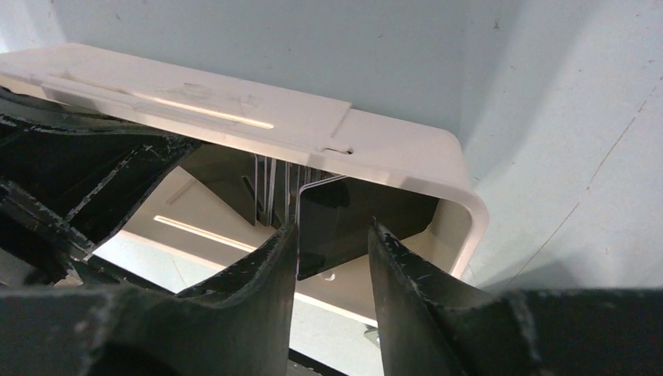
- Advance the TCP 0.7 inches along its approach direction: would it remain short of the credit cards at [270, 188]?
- yes
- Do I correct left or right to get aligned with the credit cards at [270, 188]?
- left
